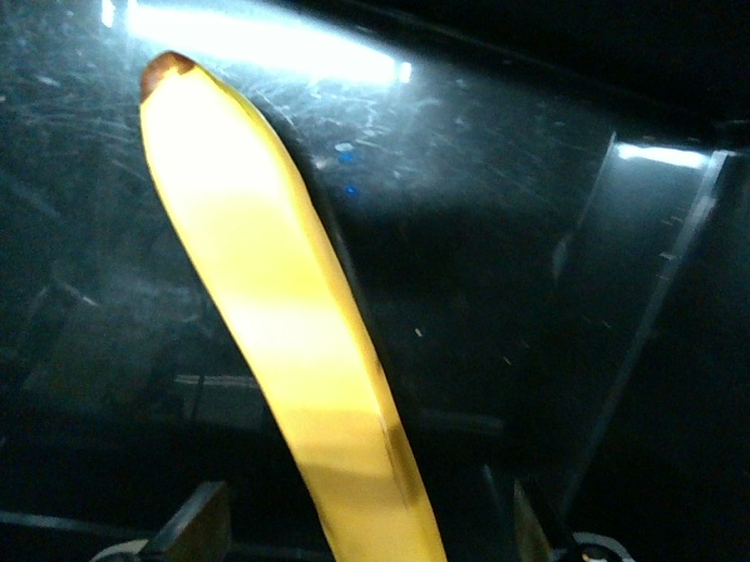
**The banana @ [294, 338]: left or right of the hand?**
left

